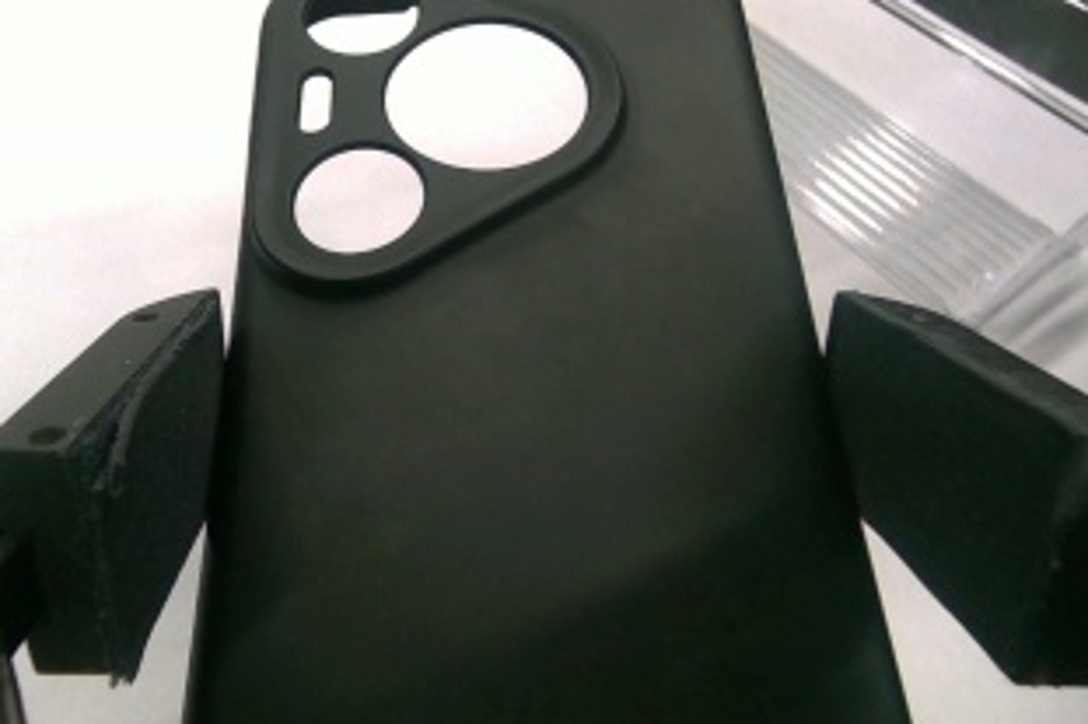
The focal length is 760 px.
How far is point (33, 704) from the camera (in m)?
0.136
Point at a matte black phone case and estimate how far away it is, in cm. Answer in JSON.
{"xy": [540, 554], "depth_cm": 8.4}
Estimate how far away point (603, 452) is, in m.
0.088
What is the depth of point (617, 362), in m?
0.092
